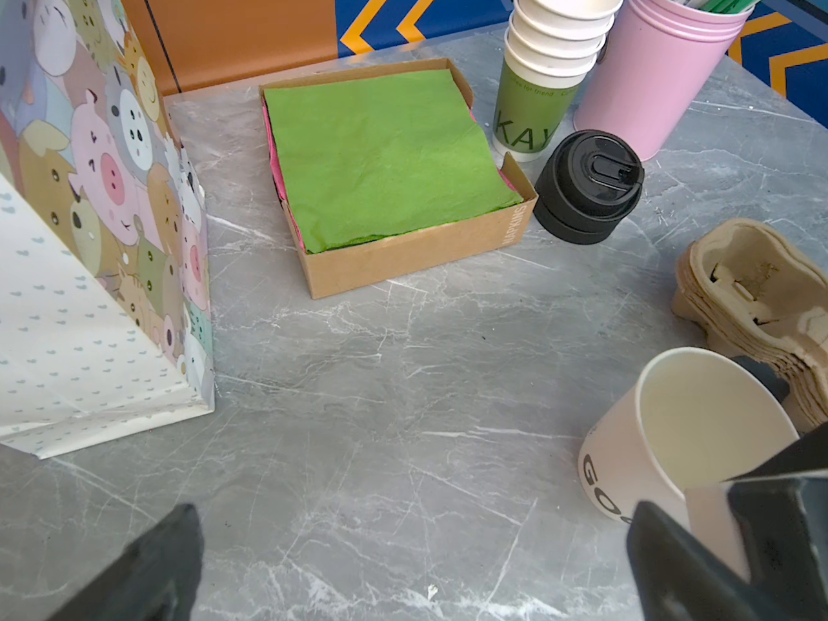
Of two statements, 'the cup is left of the centre' and 'the cup is right of the centre', which is false, the first or the second?
the first
Asked to hand over the left-hand one of the two as seen in the picture, which would you give, the cup or the round black lid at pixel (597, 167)?
the round black lid
When listing objects in order starting from the image's right edge, does the round black lid come after or before the gripper?
before
